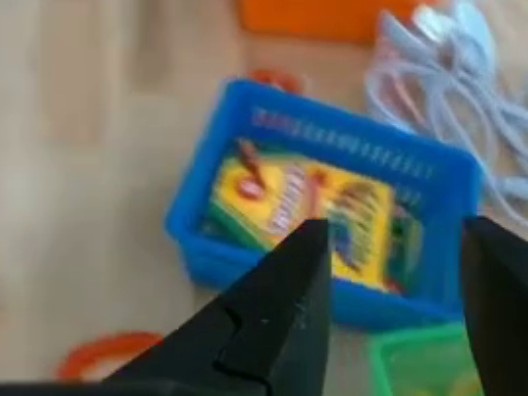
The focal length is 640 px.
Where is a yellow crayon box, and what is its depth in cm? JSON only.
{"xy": [279, 189], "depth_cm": 35.0}
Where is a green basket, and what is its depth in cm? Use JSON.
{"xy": [419, 357], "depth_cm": 30.3}
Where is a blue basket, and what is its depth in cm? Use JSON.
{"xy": [432, 171], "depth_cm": 38.1}
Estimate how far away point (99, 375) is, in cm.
29.1
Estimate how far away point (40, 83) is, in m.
0.39
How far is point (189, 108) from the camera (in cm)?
41.6
